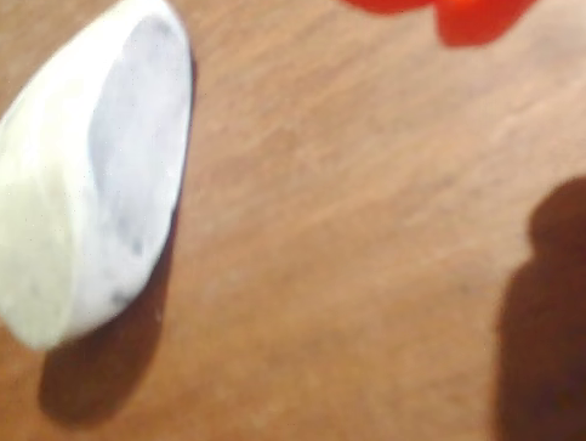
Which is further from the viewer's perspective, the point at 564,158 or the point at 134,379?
the point at 134,379

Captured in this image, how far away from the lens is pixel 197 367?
0.078 meters

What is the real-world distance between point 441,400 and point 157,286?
0.075 m

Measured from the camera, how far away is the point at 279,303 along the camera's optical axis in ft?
0.238

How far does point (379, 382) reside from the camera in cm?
6.3

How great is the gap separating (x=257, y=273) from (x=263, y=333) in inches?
0.58

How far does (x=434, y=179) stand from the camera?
6.2 centimetres

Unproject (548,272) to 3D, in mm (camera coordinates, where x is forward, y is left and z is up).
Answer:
(53, -48, -10)

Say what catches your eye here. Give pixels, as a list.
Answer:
- eraser (86, 222)

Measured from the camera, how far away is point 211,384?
7.6cm

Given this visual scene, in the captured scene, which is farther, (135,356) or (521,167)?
(135,356)

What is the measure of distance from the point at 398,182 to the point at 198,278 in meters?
0.056

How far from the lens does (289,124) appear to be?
75 millimetres

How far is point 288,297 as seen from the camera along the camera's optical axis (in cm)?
7.2

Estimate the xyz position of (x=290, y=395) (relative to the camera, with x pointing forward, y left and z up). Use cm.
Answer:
(6.9, 0.1, -4.2)

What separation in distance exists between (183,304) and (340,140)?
5.9 centimetres

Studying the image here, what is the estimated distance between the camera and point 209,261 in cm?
8.0
